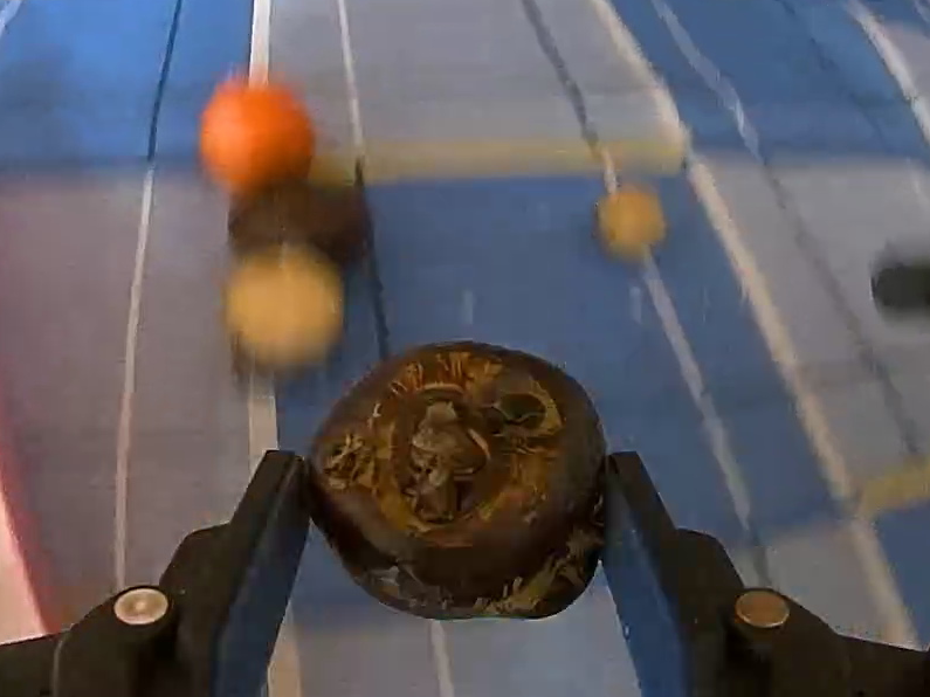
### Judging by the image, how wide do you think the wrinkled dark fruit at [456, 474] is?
0.044 metres.

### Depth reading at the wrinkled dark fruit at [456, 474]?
0.102 metres.

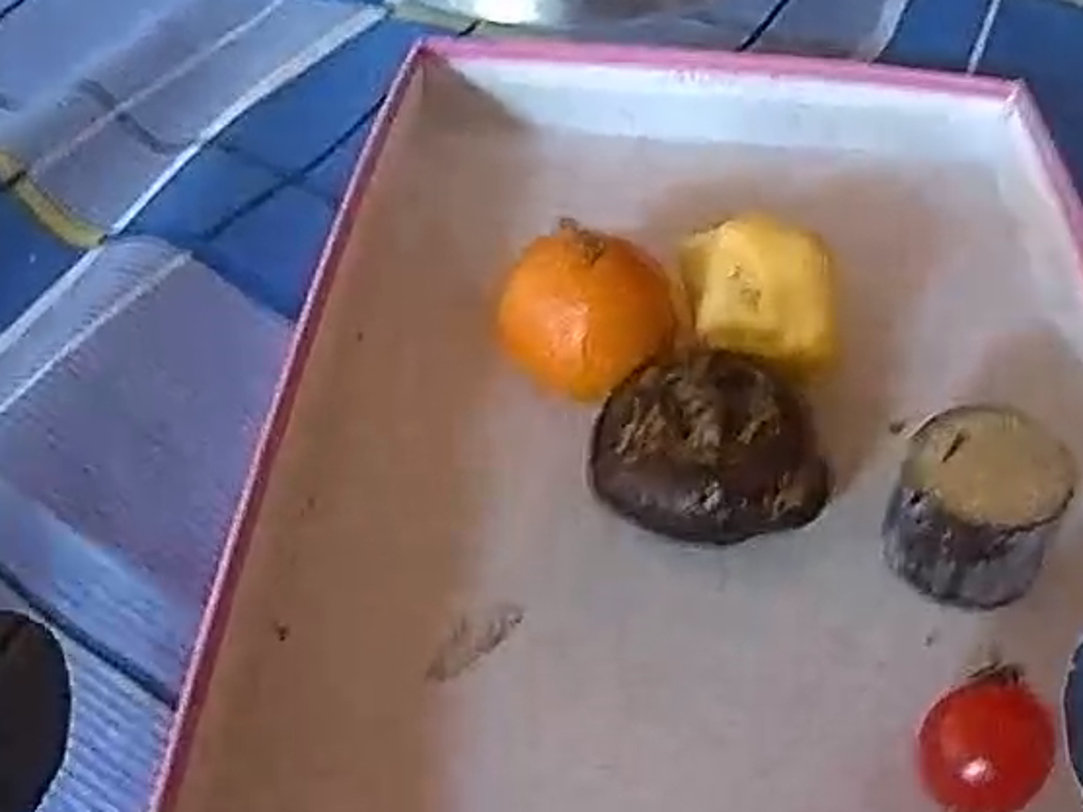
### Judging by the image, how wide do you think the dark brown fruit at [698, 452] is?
0.048 metres.

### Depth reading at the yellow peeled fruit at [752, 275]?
0.282 metres.

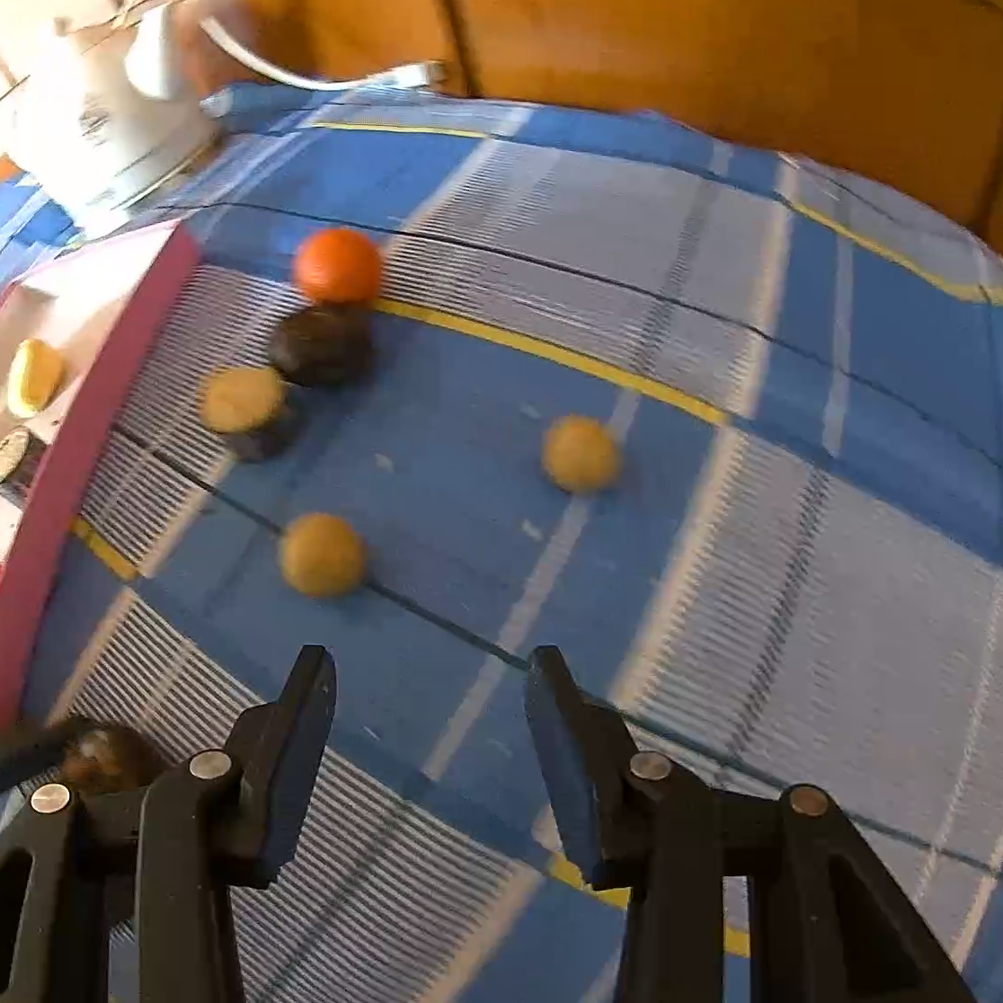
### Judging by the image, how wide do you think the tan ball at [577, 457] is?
0.025 metres.

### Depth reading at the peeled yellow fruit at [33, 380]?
0.242 metres.

